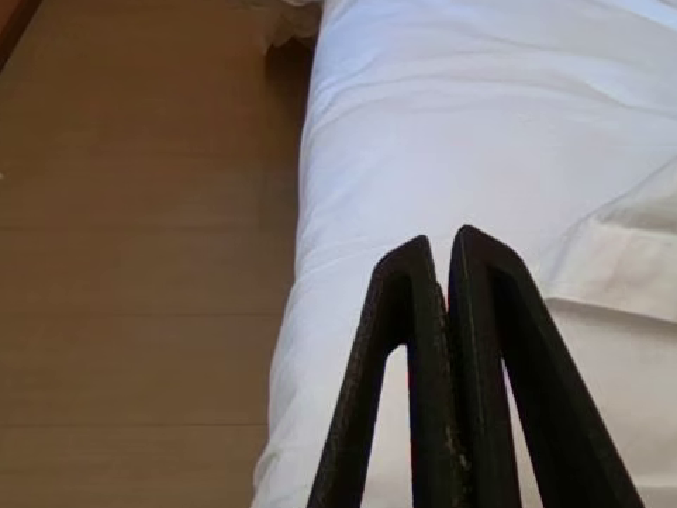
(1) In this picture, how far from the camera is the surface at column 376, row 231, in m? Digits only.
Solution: 0.565
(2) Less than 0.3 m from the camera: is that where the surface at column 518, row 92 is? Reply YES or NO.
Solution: NO
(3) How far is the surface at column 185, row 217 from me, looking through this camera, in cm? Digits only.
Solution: 152.1
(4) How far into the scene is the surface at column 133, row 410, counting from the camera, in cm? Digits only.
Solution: 122.5
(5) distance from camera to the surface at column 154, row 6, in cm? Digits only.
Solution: 207.0
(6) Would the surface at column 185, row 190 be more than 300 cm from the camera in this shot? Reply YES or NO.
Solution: NO
